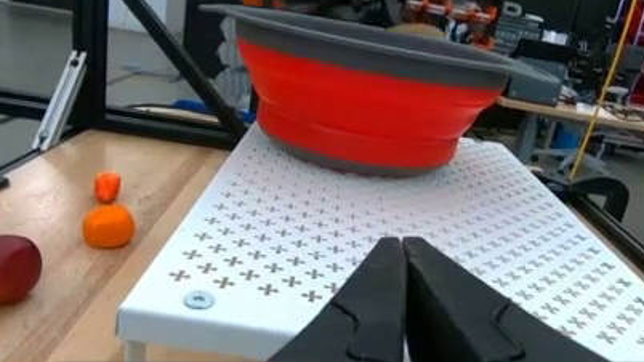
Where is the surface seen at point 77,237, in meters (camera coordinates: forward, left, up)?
(0.466, 0.213, -0.049)

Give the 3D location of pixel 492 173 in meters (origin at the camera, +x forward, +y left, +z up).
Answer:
(0.353, -0.118, 0.005)

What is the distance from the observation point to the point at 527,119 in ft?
8.15

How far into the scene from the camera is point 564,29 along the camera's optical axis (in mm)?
4265

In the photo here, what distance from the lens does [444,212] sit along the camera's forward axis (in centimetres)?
27.8

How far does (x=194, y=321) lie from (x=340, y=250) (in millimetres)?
75

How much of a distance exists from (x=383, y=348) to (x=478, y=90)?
0.804ft

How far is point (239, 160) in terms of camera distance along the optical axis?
1.004 ft

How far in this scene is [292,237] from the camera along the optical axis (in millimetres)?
226

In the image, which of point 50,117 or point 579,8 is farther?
point 579,8

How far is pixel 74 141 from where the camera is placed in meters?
0.69

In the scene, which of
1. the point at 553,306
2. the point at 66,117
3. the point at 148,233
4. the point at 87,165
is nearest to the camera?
the point at 553,306

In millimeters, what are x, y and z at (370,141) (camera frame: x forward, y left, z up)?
(294, -28, 22)

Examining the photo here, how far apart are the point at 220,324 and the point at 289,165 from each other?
6.15 inches

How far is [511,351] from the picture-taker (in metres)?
0.06

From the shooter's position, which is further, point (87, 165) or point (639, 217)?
point (639, 217)

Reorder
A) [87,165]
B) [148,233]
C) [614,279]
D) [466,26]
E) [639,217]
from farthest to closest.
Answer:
[639,217]
[466,26]
[87,165]
[148,233]
[614,279]

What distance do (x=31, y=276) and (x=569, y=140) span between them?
4009 millimetres

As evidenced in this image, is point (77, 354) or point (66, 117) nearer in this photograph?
point (77, 354)

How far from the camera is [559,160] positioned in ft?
12.50

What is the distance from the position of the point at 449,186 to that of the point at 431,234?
0.253 feet

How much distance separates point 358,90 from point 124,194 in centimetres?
37.2

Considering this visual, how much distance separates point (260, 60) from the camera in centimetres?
29.4
